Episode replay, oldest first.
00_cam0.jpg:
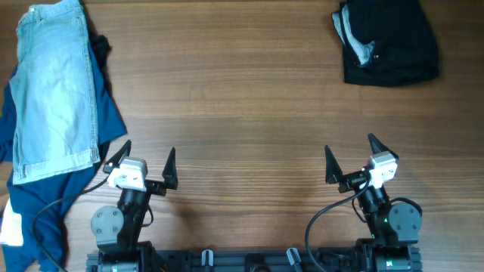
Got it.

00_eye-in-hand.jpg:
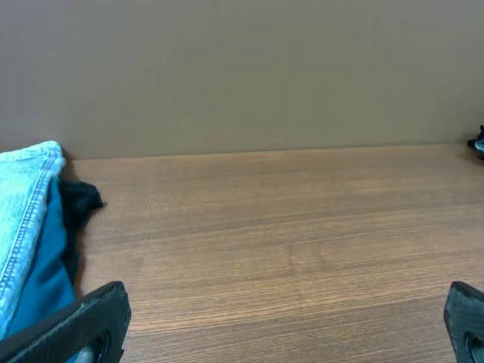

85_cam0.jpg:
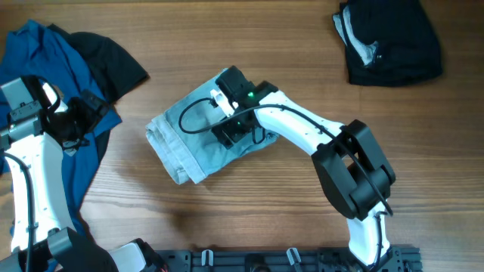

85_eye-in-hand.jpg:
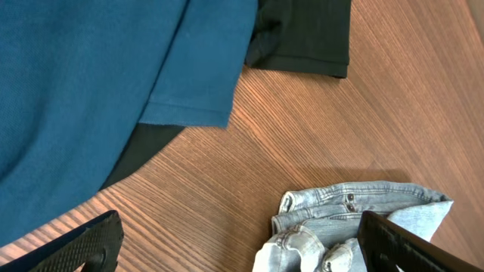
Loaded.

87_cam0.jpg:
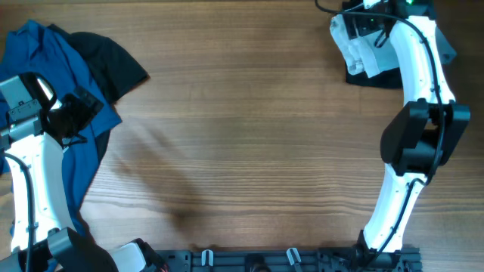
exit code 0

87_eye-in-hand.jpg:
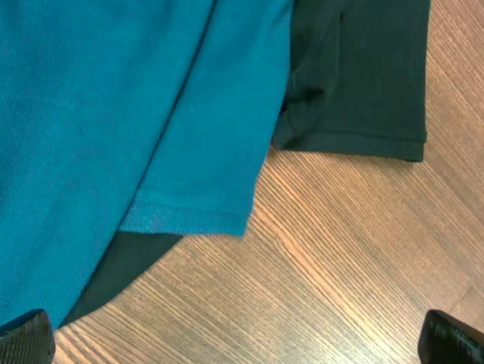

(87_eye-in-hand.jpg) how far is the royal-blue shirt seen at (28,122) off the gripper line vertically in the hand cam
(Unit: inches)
0.9 inches up.
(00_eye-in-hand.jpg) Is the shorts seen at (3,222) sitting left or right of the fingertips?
Left.
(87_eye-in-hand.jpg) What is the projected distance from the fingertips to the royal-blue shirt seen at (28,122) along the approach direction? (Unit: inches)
4.4 inches.
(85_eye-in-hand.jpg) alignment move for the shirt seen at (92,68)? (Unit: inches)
4.2 inches to the left, 1.6 inches up.
